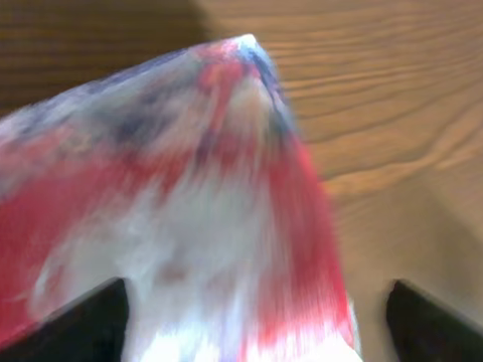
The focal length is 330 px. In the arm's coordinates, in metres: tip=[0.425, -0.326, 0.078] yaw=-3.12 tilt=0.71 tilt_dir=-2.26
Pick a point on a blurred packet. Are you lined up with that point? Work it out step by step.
Blurred packet: at (163, 202)
Where the gripper would land if lowered vertically: (173, 254)
Error right in the image ≈ -0.005 m
Error up in the image ≈ 0.027 m
Image right, in the arm's axes = (cos(yaw), sin(yaw)) = (cos(-3.12), sin(-3.12)) = (-1.000, -0.022)
Image up, in the arm's axes = (-sin(yaw), cos(yaw)) = (0.022, -1.000)
Move = error right · image right + error up · image up = -0.005 · (-1.000, -0.022) + 0.027 · (0.022, -1.000) = (0.006, -0.027) m
Target = tip + move = (0.425, -0.326) + (0.006, -0.027) = (0.431, -0.353) m
Length of the move = √(0.006² + (-0.027)²) = 0.028 m
Lined up (within 0.02 m)? 0.028 ≥ 0.02, so no
